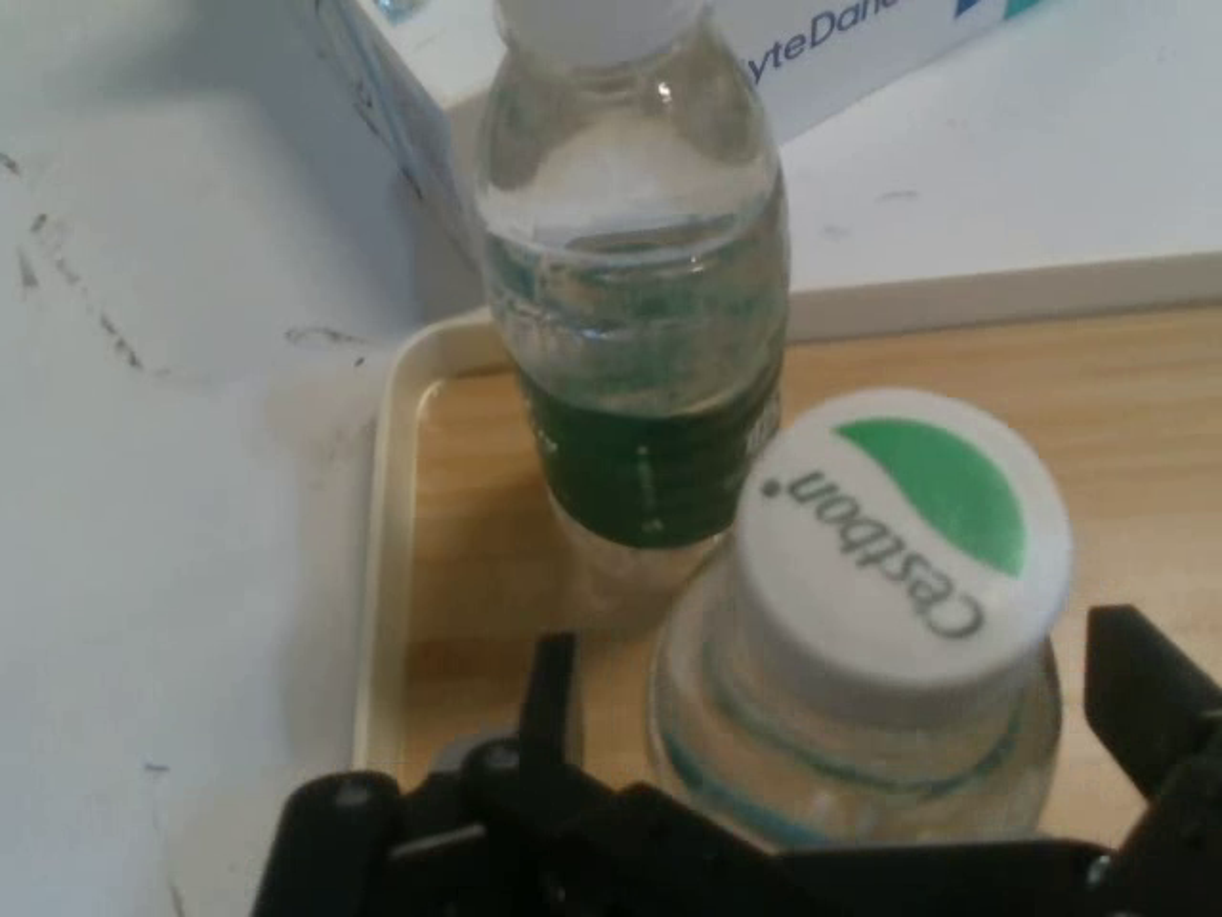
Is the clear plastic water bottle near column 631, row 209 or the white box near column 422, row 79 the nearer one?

The clear plastic water bottle

